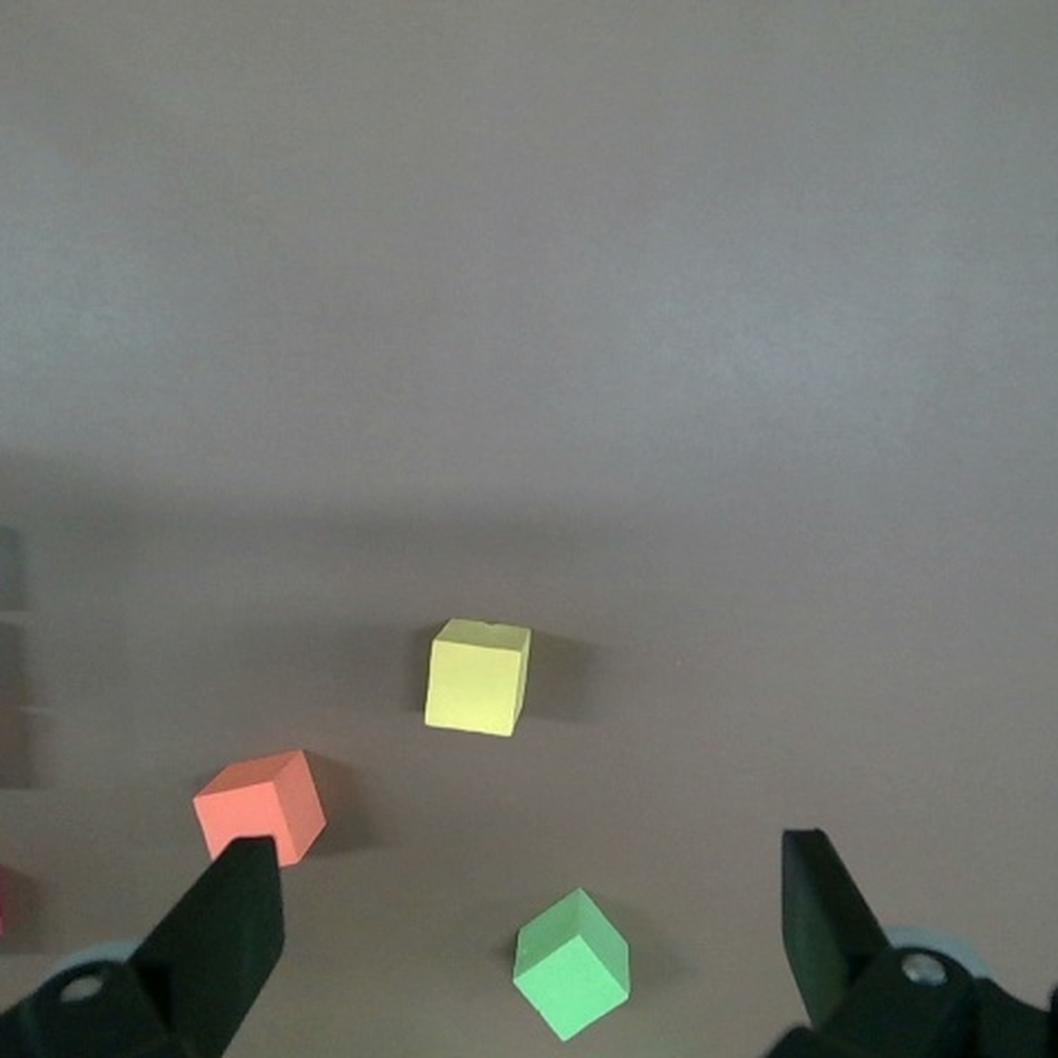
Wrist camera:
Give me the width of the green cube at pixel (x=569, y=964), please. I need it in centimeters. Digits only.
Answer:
8.2
